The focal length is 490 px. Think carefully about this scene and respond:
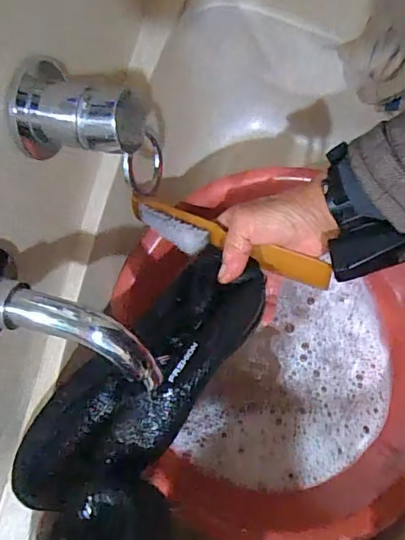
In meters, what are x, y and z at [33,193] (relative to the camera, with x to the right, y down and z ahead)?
(-0.138, -0.064, 0.426)

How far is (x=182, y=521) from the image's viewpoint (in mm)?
459

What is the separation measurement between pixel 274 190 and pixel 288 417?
0.243 meters

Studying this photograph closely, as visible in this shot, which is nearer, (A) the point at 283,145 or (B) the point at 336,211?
(B) the point at 336,211

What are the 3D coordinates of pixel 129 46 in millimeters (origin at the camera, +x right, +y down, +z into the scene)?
(-79, -253, 569)

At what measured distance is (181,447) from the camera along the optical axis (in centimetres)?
52.4

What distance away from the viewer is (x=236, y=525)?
1.507 feet

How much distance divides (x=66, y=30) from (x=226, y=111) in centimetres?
20.1

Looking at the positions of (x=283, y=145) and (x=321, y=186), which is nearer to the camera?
(x=321, y=186)

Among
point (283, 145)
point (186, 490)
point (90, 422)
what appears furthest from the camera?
point (283, 145)

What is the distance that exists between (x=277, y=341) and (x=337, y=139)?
0.272 metres

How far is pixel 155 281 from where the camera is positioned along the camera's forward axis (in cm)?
53.1

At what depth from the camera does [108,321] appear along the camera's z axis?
34.3 centimetres

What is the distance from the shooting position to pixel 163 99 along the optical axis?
60.5 centimetres

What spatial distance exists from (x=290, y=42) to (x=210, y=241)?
0.803ft

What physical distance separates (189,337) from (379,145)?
0.225 m

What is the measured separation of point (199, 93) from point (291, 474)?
453 mm

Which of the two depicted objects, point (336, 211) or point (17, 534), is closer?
point (336, 211)

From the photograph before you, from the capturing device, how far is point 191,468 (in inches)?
20.24

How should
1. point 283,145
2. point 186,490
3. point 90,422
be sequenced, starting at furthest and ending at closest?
1. point 283,145
2. point 186,490
3. point 90,422

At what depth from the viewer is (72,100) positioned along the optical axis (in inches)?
13.97

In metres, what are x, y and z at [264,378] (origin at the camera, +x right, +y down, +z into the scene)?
(0.071, 0.119, 0.533)

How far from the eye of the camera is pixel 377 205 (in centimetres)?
36.8
